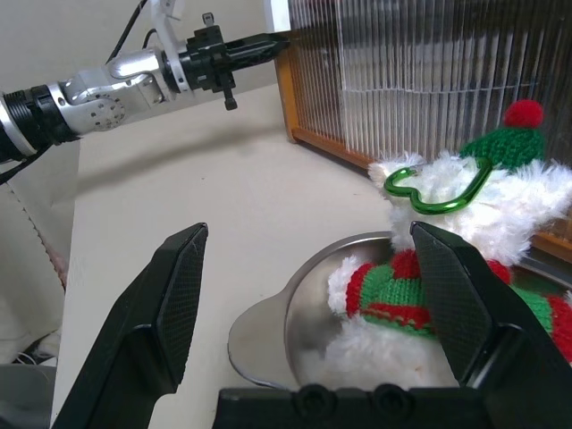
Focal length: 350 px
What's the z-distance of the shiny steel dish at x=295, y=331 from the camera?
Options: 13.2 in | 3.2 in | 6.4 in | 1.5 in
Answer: 6.4 in
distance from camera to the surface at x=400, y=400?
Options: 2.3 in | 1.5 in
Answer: 2.3 in
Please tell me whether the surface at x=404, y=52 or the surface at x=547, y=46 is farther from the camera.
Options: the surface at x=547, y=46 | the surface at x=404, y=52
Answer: the surface at x=404, y=52
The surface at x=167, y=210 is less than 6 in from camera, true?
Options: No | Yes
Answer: No
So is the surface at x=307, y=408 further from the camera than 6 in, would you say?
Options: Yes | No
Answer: No
